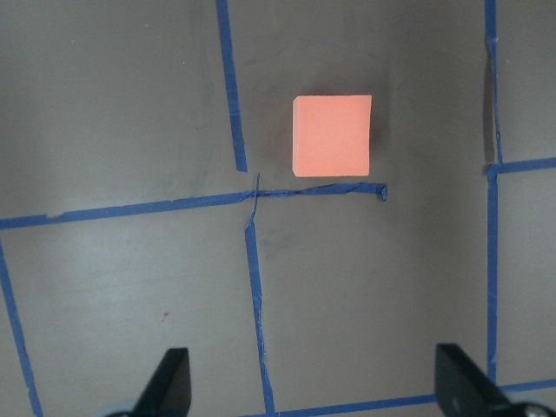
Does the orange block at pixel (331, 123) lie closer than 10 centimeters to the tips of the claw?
no
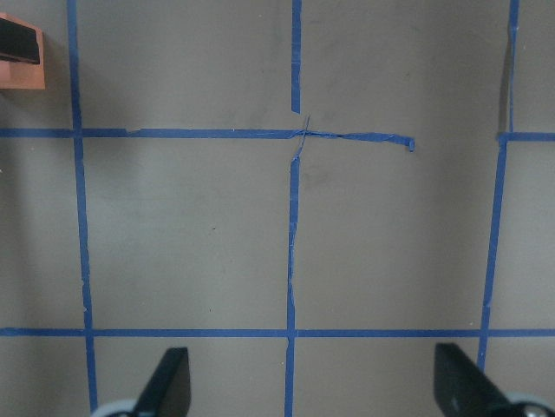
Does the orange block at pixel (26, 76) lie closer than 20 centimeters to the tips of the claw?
no
